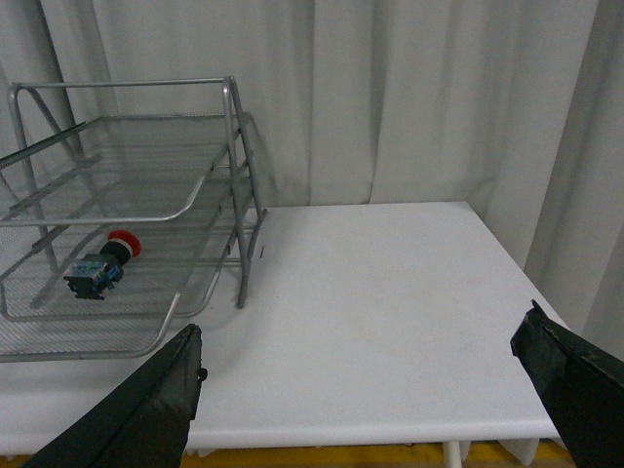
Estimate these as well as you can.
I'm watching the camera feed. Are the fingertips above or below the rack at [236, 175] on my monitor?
Below.
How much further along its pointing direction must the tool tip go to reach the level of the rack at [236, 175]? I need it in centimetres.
39.6 centimetres.
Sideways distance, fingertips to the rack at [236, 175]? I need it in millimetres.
Left by 107 millimetres.
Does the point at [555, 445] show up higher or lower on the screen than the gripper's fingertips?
Lower.
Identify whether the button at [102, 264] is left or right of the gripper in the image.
Left.
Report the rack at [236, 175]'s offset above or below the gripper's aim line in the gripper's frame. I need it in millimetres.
Down by 109 millimetres.
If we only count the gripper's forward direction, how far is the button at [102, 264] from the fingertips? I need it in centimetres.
26.9 centimetres.
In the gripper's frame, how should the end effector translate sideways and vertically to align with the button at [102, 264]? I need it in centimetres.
Left by 23.5 centimetres / down by 16.3 centimetres.
